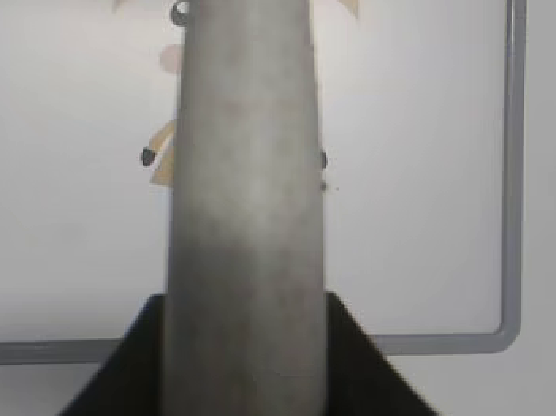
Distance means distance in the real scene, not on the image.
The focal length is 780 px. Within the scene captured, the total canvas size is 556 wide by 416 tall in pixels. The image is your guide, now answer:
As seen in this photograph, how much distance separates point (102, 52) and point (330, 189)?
9.6 cm

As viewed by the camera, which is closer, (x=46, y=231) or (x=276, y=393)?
(x=276, y=393)

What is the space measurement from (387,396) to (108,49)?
21.4 cm

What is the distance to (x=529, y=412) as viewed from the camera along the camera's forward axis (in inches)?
12.14

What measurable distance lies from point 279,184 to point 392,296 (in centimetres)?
21.5

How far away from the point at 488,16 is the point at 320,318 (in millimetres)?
233

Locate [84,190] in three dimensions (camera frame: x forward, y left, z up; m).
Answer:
(0.274, 0.069, 0.006)

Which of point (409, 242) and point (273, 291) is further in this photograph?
point (409, 242)

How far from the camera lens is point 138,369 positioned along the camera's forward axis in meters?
0.093

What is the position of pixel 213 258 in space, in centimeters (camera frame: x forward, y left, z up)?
(8.4, 0.7, -0.5)

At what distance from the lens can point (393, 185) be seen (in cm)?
29.1

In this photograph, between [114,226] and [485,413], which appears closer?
[114,226]

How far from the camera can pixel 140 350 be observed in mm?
98

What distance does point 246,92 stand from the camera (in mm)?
86

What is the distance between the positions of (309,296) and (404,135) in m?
0.212

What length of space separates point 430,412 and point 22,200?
0.215 m

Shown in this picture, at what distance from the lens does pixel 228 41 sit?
87 mm

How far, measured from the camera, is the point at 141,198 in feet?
0.910

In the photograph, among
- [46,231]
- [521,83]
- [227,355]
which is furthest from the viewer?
[521,83]

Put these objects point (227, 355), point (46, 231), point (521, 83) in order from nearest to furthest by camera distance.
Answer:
point (227, 355)
point (46, 231)
point (521, 83)

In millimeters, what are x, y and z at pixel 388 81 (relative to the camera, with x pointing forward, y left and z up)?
(289, -41, 47)

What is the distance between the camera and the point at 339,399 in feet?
0.290

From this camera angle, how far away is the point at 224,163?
0.278 ft
